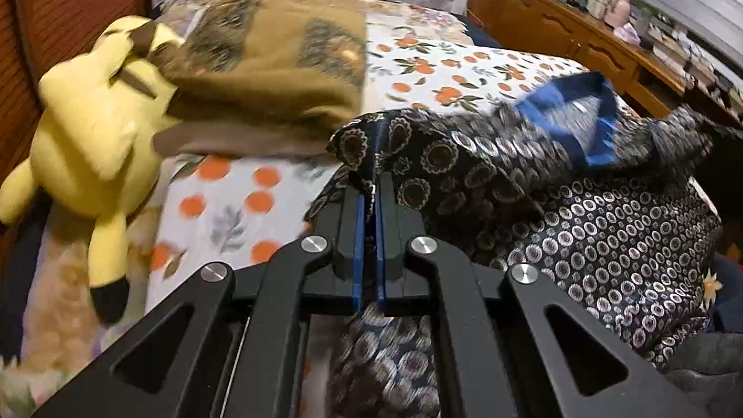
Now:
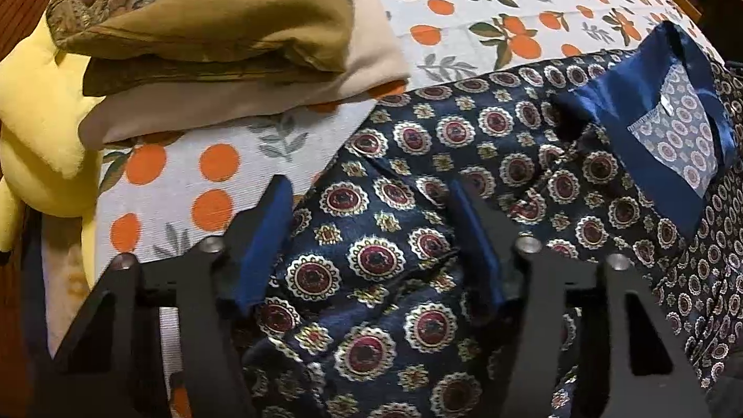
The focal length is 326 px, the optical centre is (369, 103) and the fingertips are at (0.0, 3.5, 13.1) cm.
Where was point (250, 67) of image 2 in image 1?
[295, 124]
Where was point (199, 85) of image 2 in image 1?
[259, 128]
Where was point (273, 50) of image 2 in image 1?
[313, 117]
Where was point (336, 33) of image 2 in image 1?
[350, 113]
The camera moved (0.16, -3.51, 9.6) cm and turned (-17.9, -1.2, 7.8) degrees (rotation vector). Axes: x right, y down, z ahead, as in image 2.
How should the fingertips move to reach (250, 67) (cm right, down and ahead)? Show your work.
In image 1: (295, 124)
Lens distortion: too large to triangulate
Depth ≈ 13.8 cm
Right of the camera ≈ -5.4 cm
Down from the camera ≈ -1.6 cm
Offset = (right, down, depth) - fingertips = (-5.4, -1.6, 13.8) - (0.0, 3.5, 13.1) = (-5.4, -5.1, 0.7) cm
Would the fingertips close on that exact spot? no
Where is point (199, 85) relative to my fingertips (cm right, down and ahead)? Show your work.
In image 1: (259, 128)
Lens distortion: too large to triangulate
Depth ≈ 13.8 cm
Right of the camera ≈ -8.0 cm
Down from the camera ≈ -0.8 cm
Offset = (right, down, depth) - fingertips = (-8.0, -0.8, 13.8) - (0.0, 3.5, 13.1) = (-8.0, -4.3, 0.7) cm
Would the fingertips close on that exact spot? no
